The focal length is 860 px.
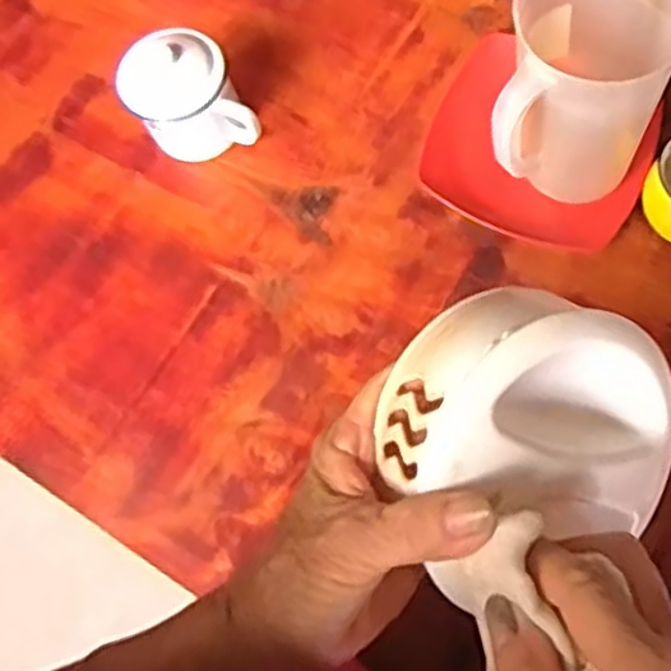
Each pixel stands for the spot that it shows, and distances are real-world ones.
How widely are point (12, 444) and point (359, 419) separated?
1.806ft

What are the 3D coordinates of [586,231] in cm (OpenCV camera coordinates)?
(23.2, -9.5, 76.8)

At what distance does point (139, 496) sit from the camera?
2.589ft

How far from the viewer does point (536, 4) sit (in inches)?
25.08

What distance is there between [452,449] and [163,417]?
0.531 meters

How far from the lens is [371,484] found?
13.60 inches

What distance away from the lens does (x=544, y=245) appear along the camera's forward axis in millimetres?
782

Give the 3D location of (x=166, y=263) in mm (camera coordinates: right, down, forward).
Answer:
(-154, -72, 846)

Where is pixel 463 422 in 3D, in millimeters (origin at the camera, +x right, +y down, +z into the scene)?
(46, 30, 308)

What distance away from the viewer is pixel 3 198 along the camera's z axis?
900 mm

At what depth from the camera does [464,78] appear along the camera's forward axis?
82.9cm

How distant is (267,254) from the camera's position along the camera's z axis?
2.717 ft

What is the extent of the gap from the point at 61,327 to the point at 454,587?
2.000 feet

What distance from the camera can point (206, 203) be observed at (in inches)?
33.66

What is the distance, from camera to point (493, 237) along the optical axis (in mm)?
794
